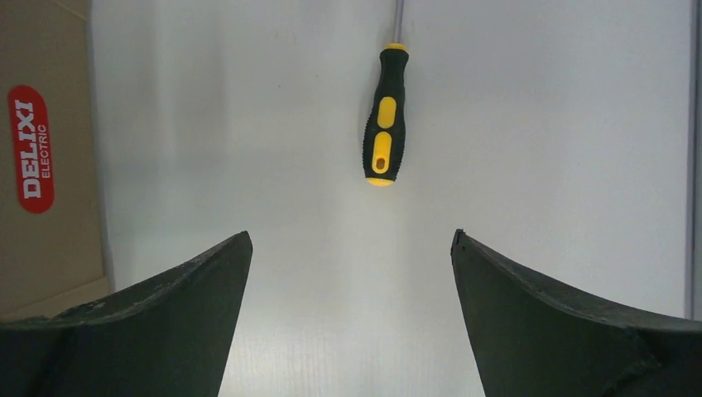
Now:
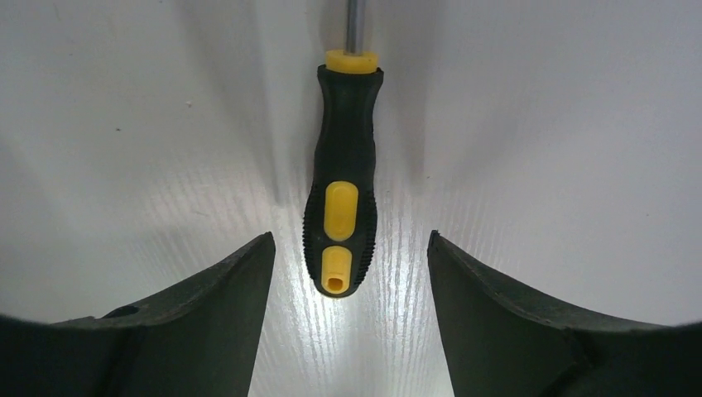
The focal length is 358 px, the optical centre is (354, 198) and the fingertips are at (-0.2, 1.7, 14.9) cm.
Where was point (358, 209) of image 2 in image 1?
[396, 113]
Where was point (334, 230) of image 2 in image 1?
[382, 122]
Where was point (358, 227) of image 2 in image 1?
[395, 122]
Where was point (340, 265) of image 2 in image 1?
[384, 146]
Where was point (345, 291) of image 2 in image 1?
[386, 172]
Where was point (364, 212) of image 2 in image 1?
[399, 116]
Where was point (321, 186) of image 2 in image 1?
[377, 103]
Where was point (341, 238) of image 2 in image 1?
[386, 127]
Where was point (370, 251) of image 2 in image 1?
[402, 144]
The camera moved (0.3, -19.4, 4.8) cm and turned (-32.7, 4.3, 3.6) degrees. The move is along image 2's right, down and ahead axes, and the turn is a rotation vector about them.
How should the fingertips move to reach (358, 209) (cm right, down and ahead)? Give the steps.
In image 1: (396, 113)
Lens distortion: small
Corrected for the turn = (396, 113) rotated by (32.7, -4.3, -3.6) degrees = (364, -175)
Disparity in y = -175 - 209 = -384 px
Pixels from centre = -175 - 198 = -373 px
Depth = (focal length * move down - pixels from centre * move ahead) / disparity = (358 * (-19.4) - (-373) * 4.8) / (-384) = (-6945.2 - (-1790.4)) / (-384) = -5154.8 / (-384) = 13.4 cm
Right of the camera = (x - centre x) * depth / focal length = (358 - 354) * 13.4 / 358 = 0.1 cm
Down from the camera = (y - centre y) * depth / focal length = (209 - 198) * 13.4 / 358 = 0.4 cm
Offset = (right, down, depth) - fingertips = (0.1, 0.4, 13.4) - (-0.2, 1.7, 14.9) = (0.3, -1.3, -1.5) cm
Between the fingers? no
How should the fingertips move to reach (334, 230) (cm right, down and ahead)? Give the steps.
In image 1: (382, 122)
Lens distortion: small
Corrected for the turn = (382, 122) rotated by (32.7, -4.3, -3.6) degrees = (345, -157)
Disparity in y = -157 - 230 = -387 px
Pixels from centre = -157 - 198 = -355 px
Depth = (focal length * move down - pixels from centre * move ahead) / disparity = (358 * (-19.4) - (-355) * 4.8) / (-387) = (-6945.2 - (-1704)) / (-387) = -5241.2 / (-387) = 13.5 cm
Right of the camera = (x - centre x) * depth / focal length = (334 - 354) * 13.5 / 358 = -0.8 cm
Down from the camera = (y - centre y) * depth / focal length = (230 - 198) * 13.5 / 358 = 1.2 cm
Offset = (right, down, depth) - fingertips = (-0.8, 1.2, 13.5) - (-0.2, 1.7, 14.9) = (-0.6, -0.5, -1.4) cm
Between the fingers? maybe
